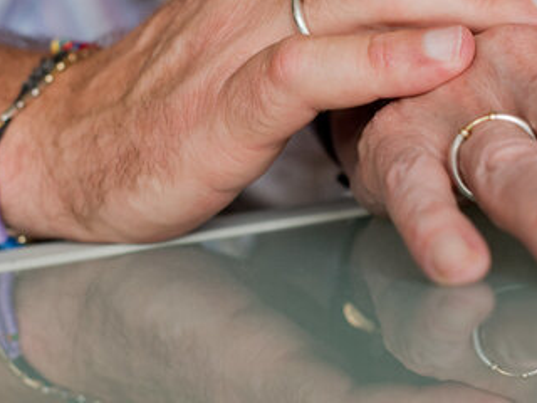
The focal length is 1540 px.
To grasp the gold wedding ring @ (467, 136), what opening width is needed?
~2.0 centimetres.
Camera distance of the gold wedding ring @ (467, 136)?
~38.1 centimetres.
